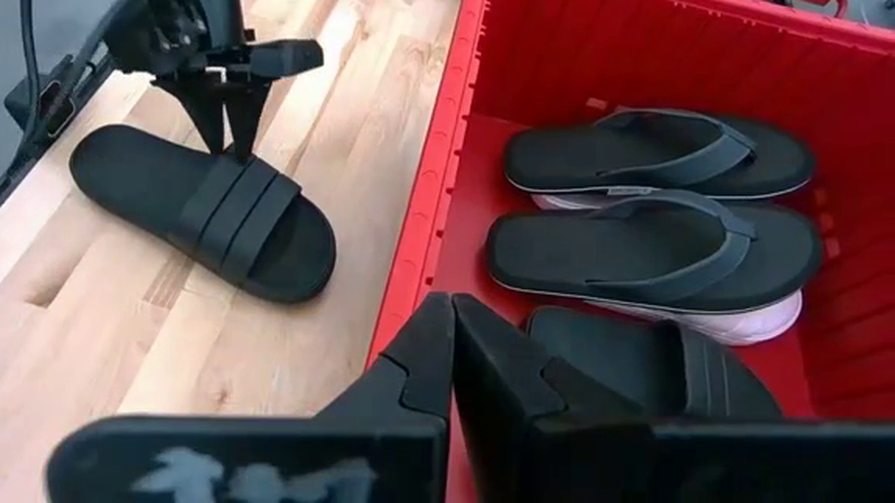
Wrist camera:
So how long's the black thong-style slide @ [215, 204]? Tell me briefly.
Around 10.5 inches, longest side.
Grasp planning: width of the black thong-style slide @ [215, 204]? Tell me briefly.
Probably around 3.6 inches.
